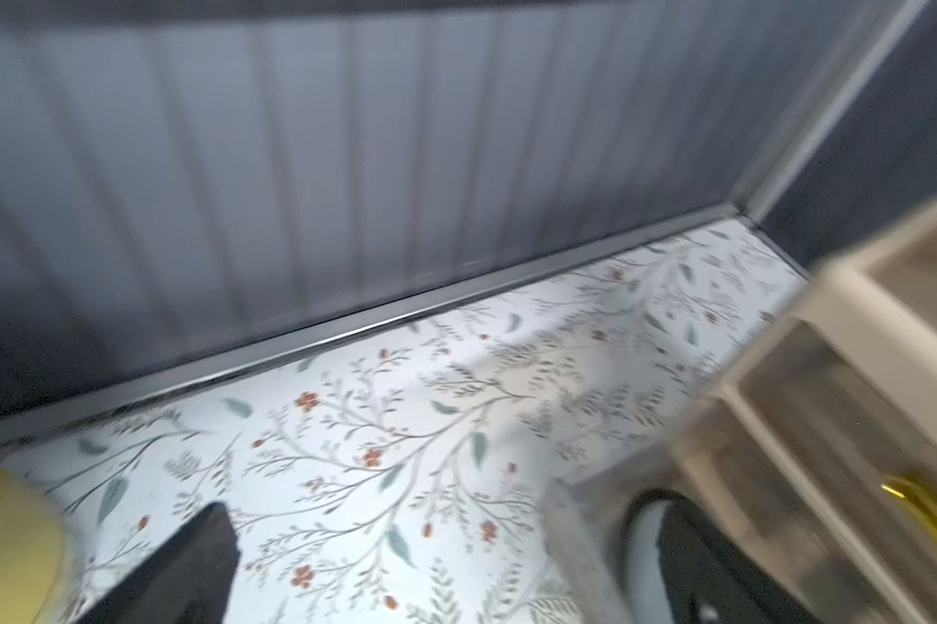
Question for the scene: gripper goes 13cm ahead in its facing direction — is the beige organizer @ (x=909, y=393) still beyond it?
no
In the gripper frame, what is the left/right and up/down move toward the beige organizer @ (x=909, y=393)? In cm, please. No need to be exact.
Move the gripper 18cm to the right and 4cm down.
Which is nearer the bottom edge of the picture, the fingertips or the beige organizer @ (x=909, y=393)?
The fingertips are closer to the bottom edge than the beige organizer @ (x=909, y=393).
